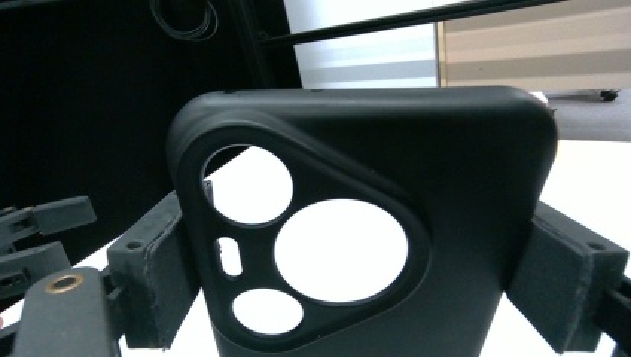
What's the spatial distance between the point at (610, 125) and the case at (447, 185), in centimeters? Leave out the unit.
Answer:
194.7
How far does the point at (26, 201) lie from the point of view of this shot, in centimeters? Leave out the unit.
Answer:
104.1
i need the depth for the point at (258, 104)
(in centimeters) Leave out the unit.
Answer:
6.5
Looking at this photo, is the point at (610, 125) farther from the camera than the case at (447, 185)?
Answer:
yes
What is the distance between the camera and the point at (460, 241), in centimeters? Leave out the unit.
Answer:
7.4
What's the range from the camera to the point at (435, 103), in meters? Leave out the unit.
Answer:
0.063
